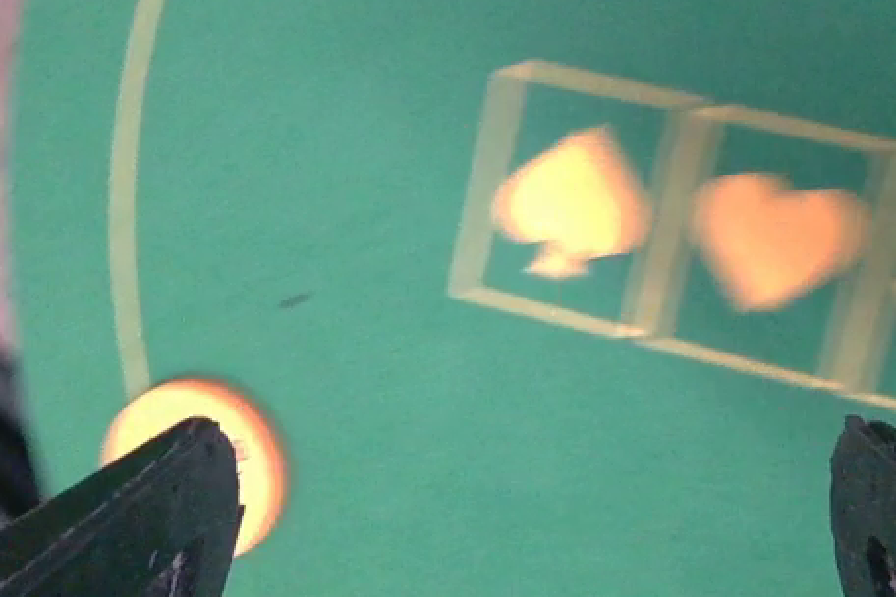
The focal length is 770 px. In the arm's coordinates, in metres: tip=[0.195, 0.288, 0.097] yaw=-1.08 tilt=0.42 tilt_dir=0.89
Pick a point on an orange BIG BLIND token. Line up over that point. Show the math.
Orange BIG BLIND token: at (175, 401)
Where the gripper would land: (597, 317)
Offset right in the picture ~ -0.109 m
Offset up in the picture ~ -0.027 m
Picture right, in the arm's axes = (cos(yaw), sin(yaw)) = (cos(-1.08), sin(-1.08)) = (0.471, -0.882)
Picture up, in the arm's axes = (-sin(yaw), cos(yaw)) = (0.882, 0.471)
Move = offset right * picture right + offset up * picture up = -0.109 * (0.471, -0.882) + (-0.027) * (0.882, 0.471) = (-0.075, 0.083) m
New position = tip + move = (0.195, 0.288) + (-0.075, 0.083) = (0.120, 0.371) m
Distance to move = sqrt((-0.075)**2 + 0.083**2) = 0.112 m
Lined up before moving (within 0.02 m)? 0.112 >= 0.02, so no
